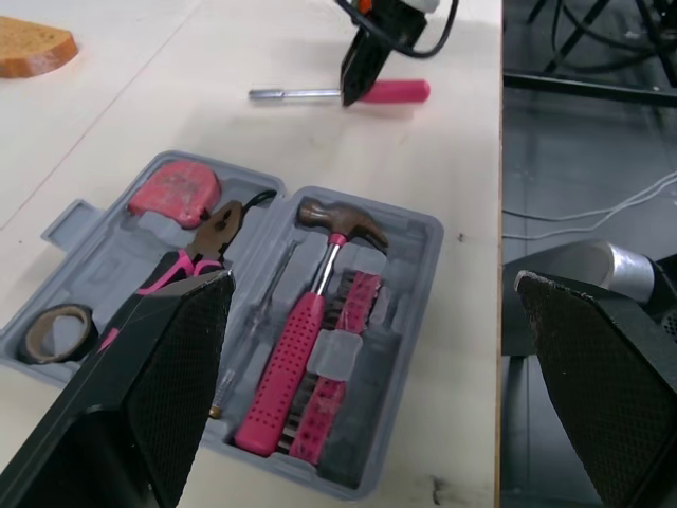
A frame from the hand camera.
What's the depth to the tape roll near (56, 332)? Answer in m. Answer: Roughly 0.265 meters
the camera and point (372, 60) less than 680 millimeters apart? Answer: Yep
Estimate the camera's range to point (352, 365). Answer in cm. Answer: Roughly 24.9 centimeters
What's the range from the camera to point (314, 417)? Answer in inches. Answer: Roughly 9.2 inches
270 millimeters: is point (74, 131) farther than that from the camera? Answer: Yep
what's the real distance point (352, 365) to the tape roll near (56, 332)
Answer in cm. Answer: Roughly 19.2 centimeters
